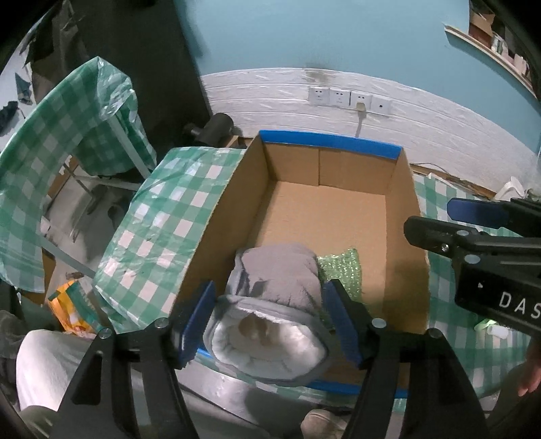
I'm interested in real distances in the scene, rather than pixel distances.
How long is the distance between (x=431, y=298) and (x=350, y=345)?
240mm

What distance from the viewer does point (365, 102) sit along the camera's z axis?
24.61 inches

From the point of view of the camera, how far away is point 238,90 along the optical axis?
75.0 centimetres

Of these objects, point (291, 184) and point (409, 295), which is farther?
point (291, 184)

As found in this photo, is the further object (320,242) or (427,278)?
(320,242)

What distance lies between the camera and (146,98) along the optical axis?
20.73 inches

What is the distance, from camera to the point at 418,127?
0.603 m

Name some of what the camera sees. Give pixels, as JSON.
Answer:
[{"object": "cardboard box", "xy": [402, 216]}]

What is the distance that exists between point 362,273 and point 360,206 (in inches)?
4.47

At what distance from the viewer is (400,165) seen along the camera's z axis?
0.238 meters

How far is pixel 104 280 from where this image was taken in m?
0.299

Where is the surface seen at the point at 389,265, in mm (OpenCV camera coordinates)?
(161, 49, 243)

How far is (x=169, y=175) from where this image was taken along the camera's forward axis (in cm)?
40.4

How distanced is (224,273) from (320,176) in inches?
8.48

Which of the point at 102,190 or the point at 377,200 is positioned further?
the point at 102,190

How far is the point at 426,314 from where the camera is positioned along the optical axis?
0.412 feet

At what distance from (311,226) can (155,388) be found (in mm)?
294

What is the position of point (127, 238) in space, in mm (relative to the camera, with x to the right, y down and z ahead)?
(-281, 20, 345)
